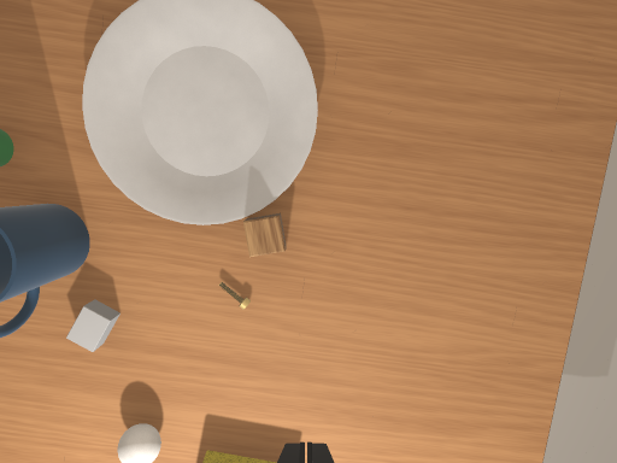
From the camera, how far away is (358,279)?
16.90 inches

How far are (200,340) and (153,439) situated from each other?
10.1 cm

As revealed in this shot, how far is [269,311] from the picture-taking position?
43.1cm

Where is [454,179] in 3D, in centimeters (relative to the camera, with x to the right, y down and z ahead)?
(14.3, -5.1, 42.1)

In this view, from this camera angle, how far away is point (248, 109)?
1.325 feet

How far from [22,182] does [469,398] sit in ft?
1.62

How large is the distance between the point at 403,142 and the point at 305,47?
0.13 metres

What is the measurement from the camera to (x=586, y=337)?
137.2 cm

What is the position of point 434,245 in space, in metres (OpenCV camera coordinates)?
(0.125, 0.014, 0.427)

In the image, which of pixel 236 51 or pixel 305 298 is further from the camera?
pixel 305 298

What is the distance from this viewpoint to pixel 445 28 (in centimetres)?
40.4

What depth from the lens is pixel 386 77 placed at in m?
0.41

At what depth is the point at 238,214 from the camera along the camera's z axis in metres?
0.40

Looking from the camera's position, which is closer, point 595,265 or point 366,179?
point 366,179

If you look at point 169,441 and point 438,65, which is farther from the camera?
point 169,441

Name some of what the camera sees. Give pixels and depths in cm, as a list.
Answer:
- plate (200, 107): 40.2 cm
- block (264, 235): 38.8 cm
- bolt (235, 296): 42.0 cm
- ball (139, 444): 40.5 cm
- mug (37, 252): 33.4 cm

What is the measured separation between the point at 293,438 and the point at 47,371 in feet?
0.84

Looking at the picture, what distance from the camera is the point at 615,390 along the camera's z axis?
1.40 metres
